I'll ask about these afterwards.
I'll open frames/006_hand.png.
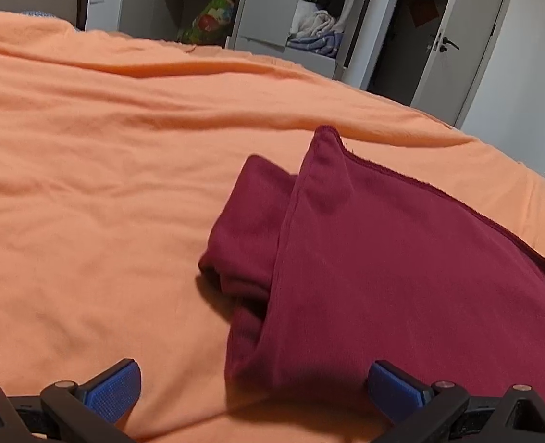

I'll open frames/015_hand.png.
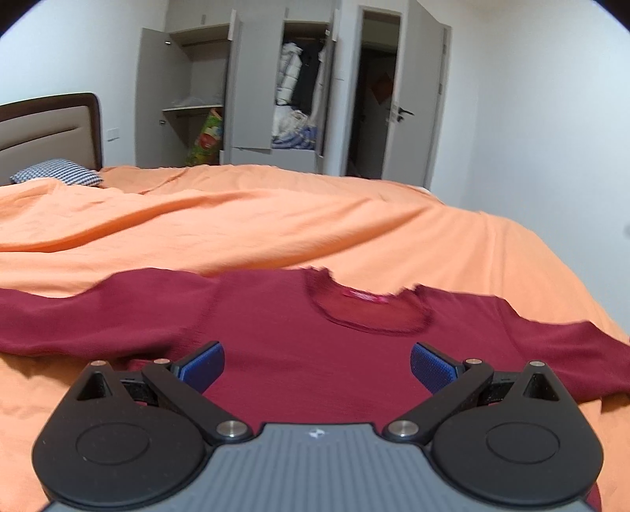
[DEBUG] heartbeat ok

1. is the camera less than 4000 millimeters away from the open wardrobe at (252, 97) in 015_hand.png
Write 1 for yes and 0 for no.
1
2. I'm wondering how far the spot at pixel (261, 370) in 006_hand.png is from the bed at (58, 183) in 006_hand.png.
approximately 216 millimeters
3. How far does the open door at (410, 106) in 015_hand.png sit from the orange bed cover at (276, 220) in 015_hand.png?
approximately 2078 millimeters
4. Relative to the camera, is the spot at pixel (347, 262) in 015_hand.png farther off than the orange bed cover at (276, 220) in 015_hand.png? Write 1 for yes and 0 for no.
0
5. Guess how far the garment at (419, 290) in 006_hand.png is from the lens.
approximately 241 millimeters
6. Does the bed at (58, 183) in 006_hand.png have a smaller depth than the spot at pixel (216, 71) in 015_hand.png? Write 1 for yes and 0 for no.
1
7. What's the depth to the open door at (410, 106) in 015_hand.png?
approximately 1991 millimeters
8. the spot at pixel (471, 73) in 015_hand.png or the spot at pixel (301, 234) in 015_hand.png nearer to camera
the spot at pixel (301, 234) in 015_hand.png
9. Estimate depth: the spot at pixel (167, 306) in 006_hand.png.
approximately 187 millimeters
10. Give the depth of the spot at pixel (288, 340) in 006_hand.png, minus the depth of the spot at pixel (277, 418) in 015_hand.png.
-29 millimeters
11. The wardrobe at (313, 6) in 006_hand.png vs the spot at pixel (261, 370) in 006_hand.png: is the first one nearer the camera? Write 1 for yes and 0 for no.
0
